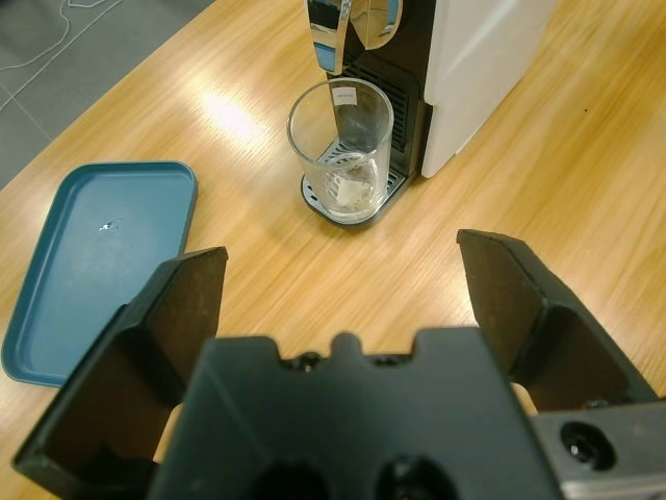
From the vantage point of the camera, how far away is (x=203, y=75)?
0.39 m

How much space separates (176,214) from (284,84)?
19.8 centimetres

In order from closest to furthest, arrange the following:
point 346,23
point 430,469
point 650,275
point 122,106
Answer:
point 430,469
point 346,23
point 650,275
point 122,106

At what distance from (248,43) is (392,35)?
0.33m

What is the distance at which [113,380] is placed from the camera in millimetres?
68

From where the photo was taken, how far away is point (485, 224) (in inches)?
11.21

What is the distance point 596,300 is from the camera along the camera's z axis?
25.2 centimetres

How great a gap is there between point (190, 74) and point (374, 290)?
36.7cm

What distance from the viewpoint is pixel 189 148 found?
35.6 cm

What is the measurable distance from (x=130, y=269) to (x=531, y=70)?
47.3 cm

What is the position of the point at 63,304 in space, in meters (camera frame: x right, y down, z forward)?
(-0.282, 0.035, 0.312)

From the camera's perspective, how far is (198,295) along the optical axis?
0.10m

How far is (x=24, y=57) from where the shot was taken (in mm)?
1746

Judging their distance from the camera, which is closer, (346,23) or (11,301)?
(346,23)

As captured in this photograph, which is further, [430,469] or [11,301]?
[11,301]

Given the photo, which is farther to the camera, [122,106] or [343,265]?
[122,106]

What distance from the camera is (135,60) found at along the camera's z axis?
62.23 inches

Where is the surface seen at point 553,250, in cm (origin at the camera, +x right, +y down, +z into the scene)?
(18.6, -1.7, 27.0)

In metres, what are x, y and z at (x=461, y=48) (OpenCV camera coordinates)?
(0.070, -0.128, 0.178)

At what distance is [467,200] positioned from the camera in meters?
0.29

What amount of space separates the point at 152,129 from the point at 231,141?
107 mm

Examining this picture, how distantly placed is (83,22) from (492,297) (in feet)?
9.00

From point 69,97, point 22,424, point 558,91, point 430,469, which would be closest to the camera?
point 430,469
